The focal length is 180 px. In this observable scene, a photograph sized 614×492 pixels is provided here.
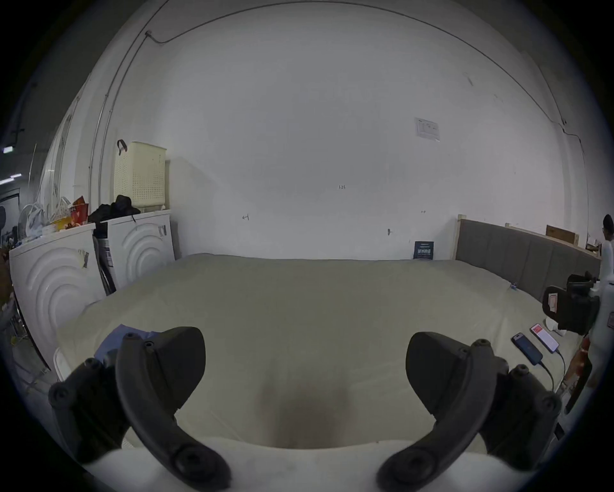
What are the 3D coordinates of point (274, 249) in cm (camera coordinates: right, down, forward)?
(-22.3, 1.9, 120.8)

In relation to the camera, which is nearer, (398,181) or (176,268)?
(176,268)

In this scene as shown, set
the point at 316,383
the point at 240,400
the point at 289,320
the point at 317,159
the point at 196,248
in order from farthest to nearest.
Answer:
the point at 196,248 → the point at 317,159 → the point at 289,320 → the point at 316,383 → the point at 240,400

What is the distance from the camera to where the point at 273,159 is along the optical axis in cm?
107.6

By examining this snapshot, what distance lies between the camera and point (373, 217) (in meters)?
1.140

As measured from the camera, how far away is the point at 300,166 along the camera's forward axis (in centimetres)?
108.2

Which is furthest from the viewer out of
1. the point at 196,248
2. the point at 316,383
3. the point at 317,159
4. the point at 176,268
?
the point at 196,248

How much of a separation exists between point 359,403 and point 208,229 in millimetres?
1332

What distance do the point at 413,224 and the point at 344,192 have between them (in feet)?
1.810

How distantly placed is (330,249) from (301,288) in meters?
0.517

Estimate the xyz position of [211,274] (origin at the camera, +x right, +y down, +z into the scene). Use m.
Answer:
(-0.489, 0.143, 0.834)

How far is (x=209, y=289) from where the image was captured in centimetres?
68.2

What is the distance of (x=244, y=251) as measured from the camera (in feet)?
4.009

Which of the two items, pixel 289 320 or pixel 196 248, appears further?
pixel 196 248

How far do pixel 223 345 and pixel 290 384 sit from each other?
0.207 meters

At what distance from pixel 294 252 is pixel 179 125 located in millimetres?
1415

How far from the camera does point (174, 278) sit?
744 mm

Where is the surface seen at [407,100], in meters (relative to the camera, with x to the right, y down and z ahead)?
(0.740, -1.079, 0.915)

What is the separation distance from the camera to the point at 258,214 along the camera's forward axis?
116.4cm

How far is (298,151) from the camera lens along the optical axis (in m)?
1.058

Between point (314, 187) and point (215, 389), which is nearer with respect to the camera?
point (215, 389)

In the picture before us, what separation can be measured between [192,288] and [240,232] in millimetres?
598

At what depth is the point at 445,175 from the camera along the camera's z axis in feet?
3.391
